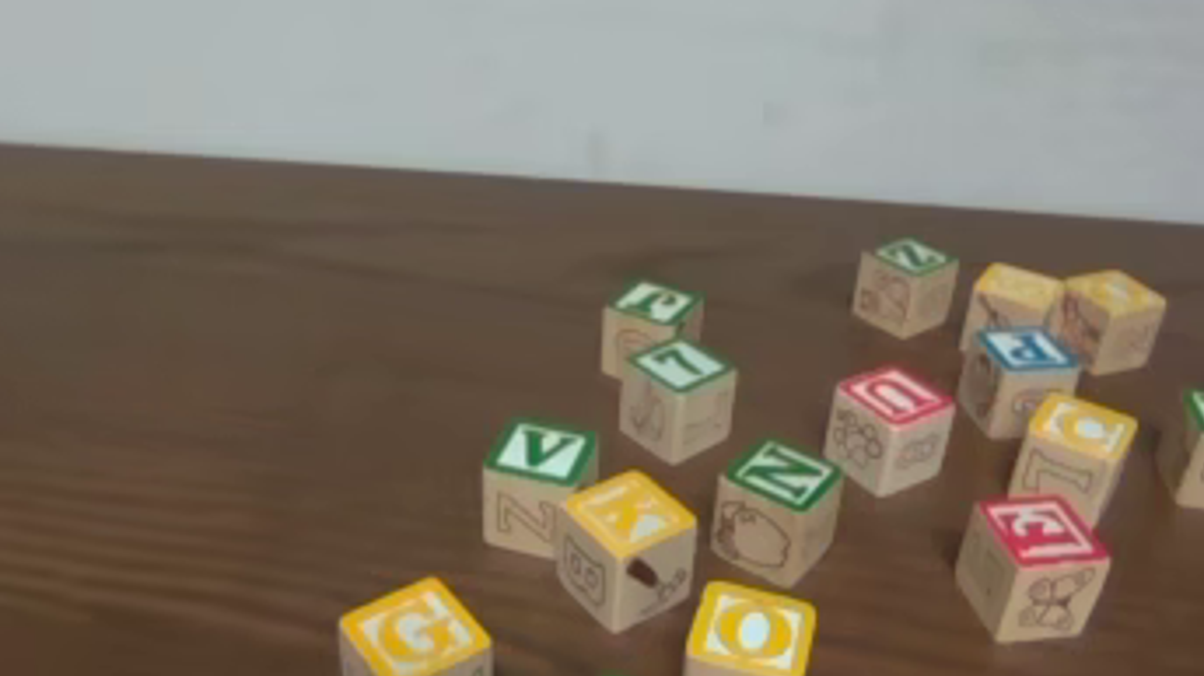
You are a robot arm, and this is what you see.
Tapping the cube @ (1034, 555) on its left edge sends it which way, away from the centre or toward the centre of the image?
away from the centre
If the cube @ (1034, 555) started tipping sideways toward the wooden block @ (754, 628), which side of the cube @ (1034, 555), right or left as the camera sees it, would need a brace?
left
